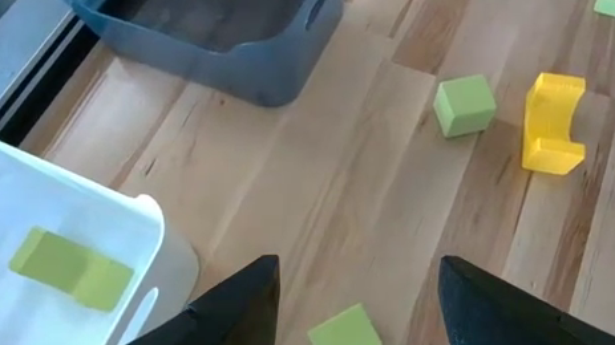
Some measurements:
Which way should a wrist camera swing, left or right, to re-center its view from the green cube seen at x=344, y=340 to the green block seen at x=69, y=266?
left

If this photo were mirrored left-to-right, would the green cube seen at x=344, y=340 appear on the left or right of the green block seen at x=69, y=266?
left

